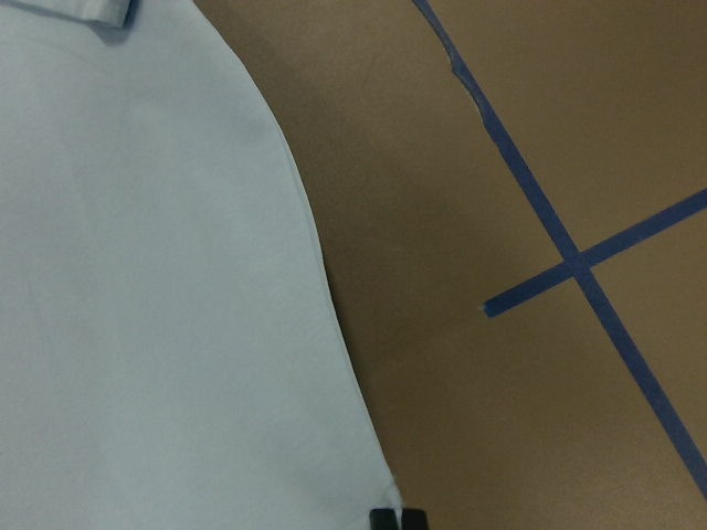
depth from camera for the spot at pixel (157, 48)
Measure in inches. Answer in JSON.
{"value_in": 13.2}
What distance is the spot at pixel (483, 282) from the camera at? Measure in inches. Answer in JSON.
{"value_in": 11.8}
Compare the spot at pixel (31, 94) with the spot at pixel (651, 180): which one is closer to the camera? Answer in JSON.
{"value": "spot at pixel (651, 180)"}
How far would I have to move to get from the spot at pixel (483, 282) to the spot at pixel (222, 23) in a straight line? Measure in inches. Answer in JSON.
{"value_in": 9.6}
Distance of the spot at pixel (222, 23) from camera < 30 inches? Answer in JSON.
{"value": true}
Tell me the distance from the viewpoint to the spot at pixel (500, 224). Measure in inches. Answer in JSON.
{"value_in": 12.0}
